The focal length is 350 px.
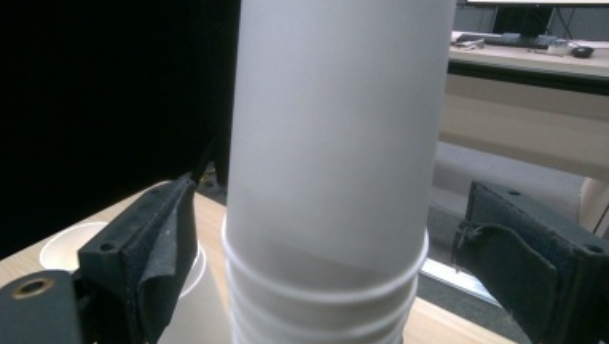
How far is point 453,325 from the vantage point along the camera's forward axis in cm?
43.7

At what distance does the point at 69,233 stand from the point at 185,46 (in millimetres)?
544

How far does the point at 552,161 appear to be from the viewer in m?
1.406

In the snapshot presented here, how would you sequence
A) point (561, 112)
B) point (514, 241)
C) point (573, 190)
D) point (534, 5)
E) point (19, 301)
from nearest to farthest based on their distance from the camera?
point (19, 301) → point (514, 241) → point (561, 112) → point (534, 5) → point (573, 190)

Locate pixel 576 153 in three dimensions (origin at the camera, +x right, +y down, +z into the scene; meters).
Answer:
(1.040, -0.070, 1.342)

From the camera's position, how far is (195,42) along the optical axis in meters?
0.842

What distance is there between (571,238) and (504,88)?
155.4cm

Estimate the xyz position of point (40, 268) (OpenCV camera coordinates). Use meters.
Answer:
(-0.405, 0.148, 0.517)

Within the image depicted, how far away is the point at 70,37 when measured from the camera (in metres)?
0.628

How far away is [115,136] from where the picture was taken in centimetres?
73.1

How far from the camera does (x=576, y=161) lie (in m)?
1.355

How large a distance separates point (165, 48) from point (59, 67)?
8.87 inches

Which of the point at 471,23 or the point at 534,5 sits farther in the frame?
the point at 471,23

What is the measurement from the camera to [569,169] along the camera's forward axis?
138.2 cm

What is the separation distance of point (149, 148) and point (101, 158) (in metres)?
0.110

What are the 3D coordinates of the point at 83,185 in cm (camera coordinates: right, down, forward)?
(-45.5, 2.8, 69.9)

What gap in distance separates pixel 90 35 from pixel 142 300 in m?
0.758

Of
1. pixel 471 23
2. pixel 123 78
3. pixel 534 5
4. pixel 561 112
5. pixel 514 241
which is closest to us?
pixel 514 241

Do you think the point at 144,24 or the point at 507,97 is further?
the point at 507,97

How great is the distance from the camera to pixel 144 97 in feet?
2.514

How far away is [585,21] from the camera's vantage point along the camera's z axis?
214.7 cm
